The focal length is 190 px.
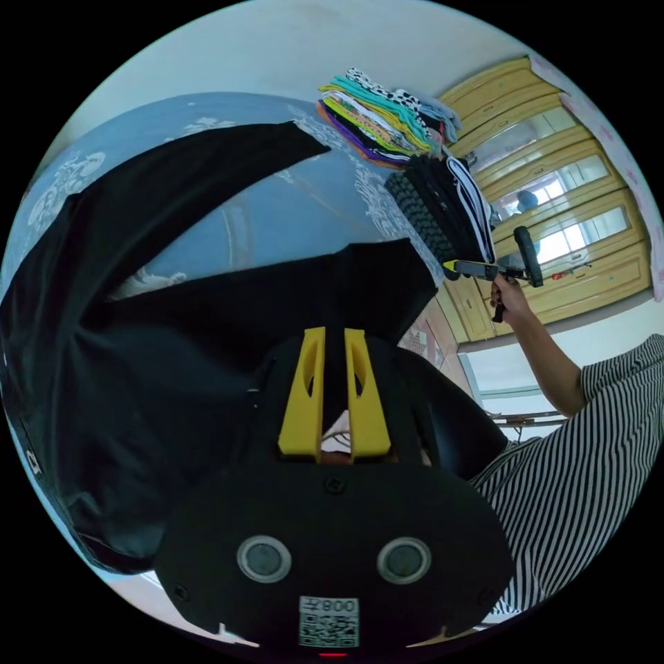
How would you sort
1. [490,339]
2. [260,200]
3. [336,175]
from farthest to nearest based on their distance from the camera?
1. [490,339]
2. [336,175]
3. [260,200]

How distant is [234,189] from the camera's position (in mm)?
279

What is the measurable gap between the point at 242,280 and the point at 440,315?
1.892 metres

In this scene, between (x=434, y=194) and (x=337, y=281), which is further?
(x=434, y=194)

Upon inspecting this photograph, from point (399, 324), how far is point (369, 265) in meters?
0.145

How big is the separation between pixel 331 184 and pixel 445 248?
16.75 inches

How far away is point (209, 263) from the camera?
24.1 cm

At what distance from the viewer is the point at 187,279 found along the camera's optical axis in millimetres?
220

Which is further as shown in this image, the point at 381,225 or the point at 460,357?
the point at 460,357

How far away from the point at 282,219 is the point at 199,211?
0.154 m

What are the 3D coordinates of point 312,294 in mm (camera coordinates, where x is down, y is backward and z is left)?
(-72, -316, 41)

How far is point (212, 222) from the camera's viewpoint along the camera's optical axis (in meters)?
0.250

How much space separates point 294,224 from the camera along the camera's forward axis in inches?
13.20

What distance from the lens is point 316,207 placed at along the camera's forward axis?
0.374 metres

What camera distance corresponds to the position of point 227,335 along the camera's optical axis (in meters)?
0.234

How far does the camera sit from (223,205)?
26.4cm

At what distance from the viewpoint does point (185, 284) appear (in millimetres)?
212

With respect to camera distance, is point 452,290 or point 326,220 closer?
point 326,220

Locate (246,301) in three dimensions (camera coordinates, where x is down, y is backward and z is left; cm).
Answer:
(-5.1, -25.6, 12.8)

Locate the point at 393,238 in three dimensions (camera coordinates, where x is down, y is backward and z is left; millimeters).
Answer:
(-282, -501, -163)

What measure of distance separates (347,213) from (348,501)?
0.519 metres

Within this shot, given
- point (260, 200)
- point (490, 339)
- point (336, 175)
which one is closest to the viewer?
point (260, 200)

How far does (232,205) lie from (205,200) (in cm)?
5.2
